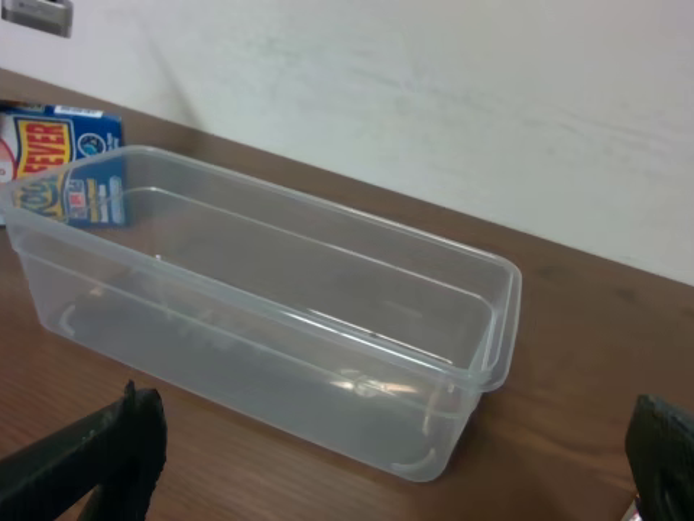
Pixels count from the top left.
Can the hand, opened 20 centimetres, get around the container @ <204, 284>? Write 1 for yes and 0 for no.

1

